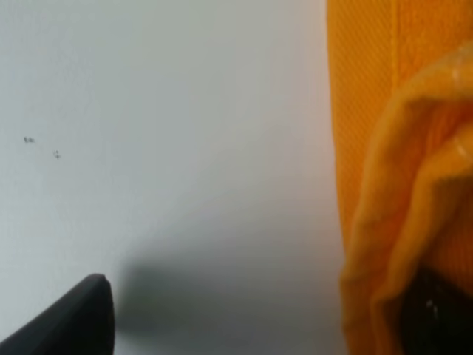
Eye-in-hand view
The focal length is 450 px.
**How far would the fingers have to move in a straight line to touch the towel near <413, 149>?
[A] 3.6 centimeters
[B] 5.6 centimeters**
[B]

